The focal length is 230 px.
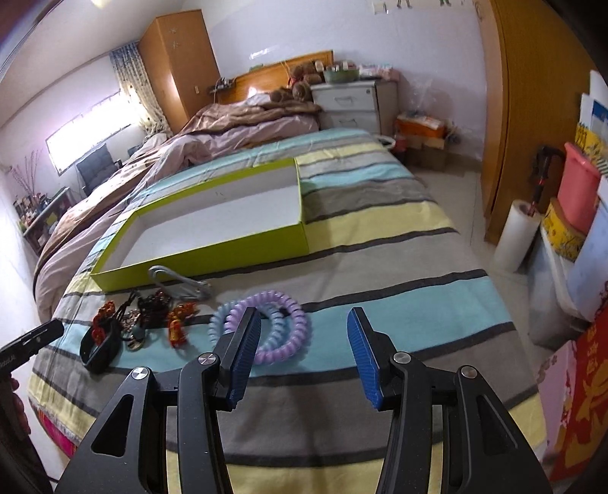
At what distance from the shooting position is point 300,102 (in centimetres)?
120.1

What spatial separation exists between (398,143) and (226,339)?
142.5cm

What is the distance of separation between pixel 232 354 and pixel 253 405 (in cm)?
6.0

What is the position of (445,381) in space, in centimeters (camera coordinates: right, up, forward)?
(5.1, -4.5, 6.3)

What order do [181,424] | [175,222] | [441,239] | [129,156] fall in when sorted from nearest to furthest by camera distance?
[181,424]
[441,239]
[175,222]
[129,156]

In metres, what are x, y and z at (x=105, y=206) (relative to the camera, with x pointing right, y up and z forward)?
(-0.823, 0.201, 0.702)

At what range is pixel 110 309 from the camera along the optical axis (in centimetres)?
17.9

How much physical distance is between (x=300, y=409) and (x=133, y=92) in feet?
11.034

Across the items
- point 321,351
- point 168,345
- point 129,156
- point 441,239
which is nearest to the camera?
point 321,351

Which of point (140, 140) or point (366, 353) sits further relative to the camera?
point (140, 140)

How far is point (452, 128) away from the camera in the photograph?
1105 mm

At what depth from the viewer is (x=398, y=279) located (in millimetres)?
160

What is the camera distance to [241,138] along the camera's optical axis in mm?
999

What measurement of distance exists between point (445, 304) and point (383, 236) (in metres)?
0.082

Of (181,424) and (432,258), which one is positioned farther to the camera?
(432,258)

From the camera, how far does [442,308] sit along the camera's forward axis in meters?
0.134

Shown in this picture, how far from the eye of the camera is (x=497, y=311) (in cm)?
11.7

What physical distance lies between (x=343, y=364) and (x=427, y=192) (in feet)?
0.697

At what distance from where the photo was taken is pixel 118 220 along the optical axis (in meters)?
0.409

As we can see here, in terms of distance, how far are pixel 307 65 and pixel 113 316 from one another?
68.16 inches

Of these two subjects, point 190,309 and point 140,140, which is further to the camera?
point 140,140

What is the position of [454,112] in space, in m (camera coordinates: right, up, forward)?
(0.986, 0.924, 1.060)

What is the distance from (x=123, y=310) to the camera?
7.08 inches
